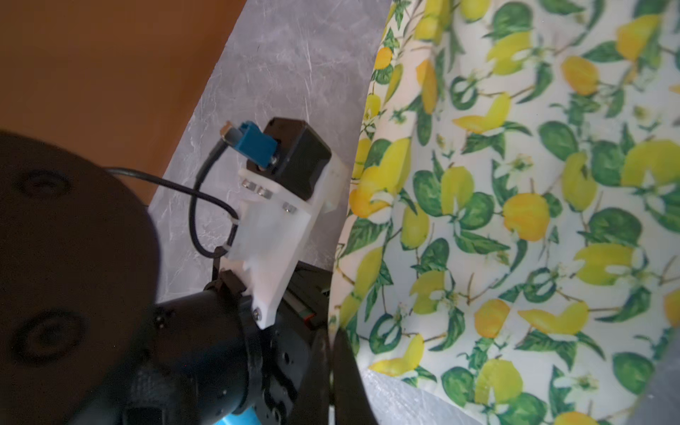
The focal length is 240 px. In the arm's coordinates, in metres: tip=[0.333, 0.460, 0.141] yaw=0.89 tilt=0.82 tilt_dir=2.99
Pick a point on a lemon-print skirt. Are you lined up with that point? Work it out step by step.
Lemon-print skirt: pixel (506, 289)
Going straight down, the gripper lands at: (369, 316)
Offset right in the picture ≈ 0.072 m
Offset up in the picture ≈ 0.013 m
Picture right, in the arm's axes = (cos(yaw), sin(yaw)) = (cos(0.89), sin(0.89)) = (0.629, 0.777)
Picture up, in the arm's axes = (-sin(yaw), cos(yaw)) = (-0.777, 0.629)
Move = offset right × picture right + offset up × picture up = 0.072 × (0.629, 0.777) + 0.013 × (-0.777, 0.629) = (0.035, 0.064) m
New position = tip + move = (0.333, 0.460) + (0.035, 0.064) = (0.368, 0.524) m
Length of the move = √(0.035² + 0.064²) = 0.073 m
Lined up (within 0.02 m)? 0.073 ≥ 0.02, so no
